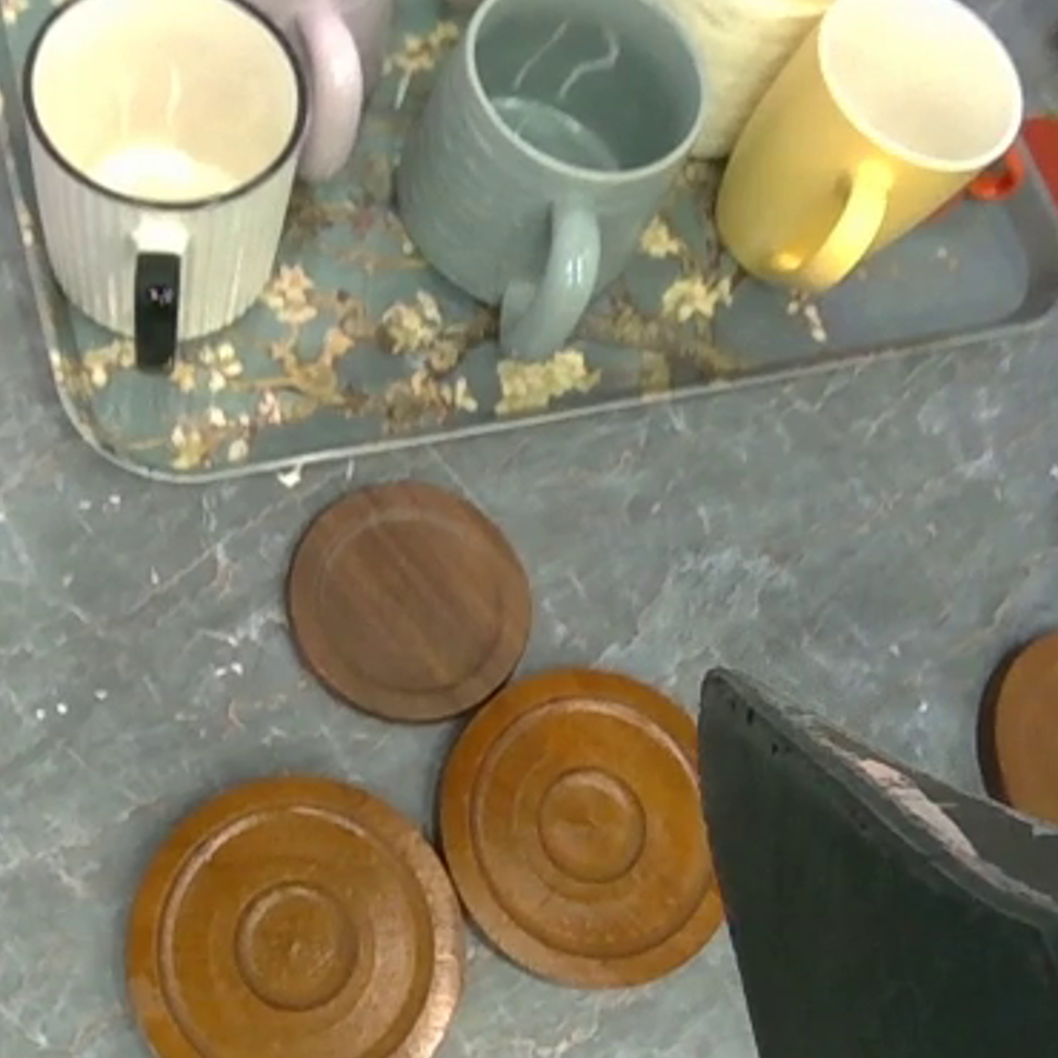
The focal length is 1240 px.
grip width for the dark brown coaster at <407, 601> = 9.0cm
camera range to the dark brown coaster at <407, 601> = 44.6cm
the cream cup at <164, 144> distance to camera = 43.4cm
